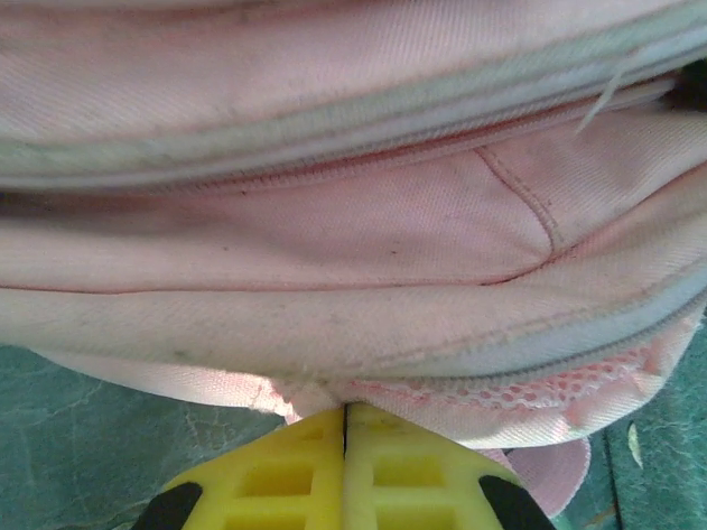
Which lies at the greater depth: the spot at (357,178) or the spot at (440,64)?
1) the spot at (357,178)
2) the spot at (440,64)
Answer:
1
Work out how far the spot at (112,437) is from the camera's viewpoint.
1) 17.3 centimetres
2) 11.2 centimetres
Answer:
2
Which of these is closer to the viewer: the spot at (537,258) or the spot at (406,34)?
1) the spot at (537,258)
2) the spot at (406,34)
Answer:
2
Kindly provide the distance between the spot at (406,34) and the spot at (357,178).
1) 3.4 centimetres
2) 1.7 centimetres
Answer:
1
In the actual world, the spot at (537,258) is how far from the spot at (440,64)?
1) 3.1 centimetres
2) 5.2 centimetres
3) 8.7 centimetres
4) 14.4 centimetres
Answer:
2
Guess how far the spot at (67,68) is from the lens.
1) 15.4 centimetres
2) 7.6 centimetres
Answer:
2
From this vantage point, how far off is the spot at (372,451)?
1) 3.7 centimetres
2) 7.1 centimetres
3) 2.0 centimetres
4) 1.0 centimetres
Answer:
2
